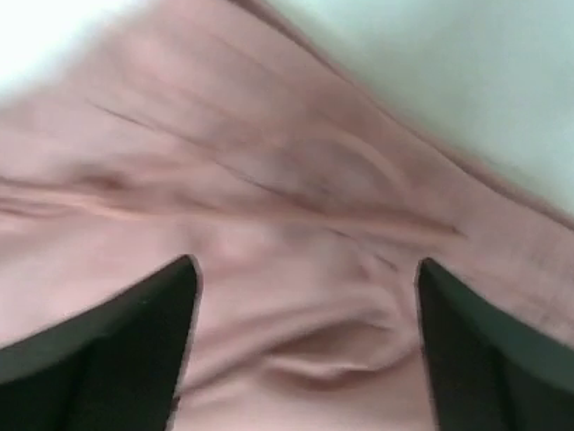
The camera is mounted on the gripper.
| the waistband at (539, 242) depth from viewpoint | 0.223 m |
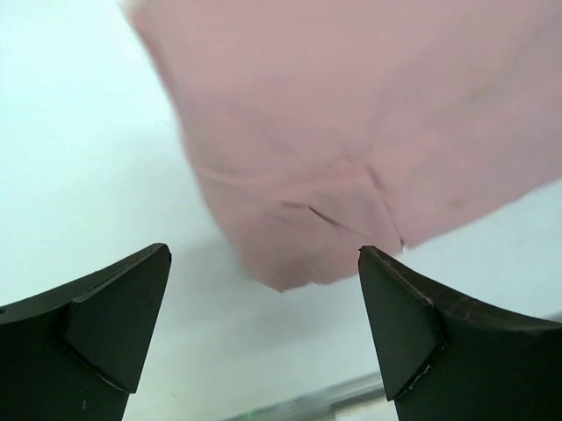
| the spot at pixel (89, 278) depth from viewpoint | 0.103 m |
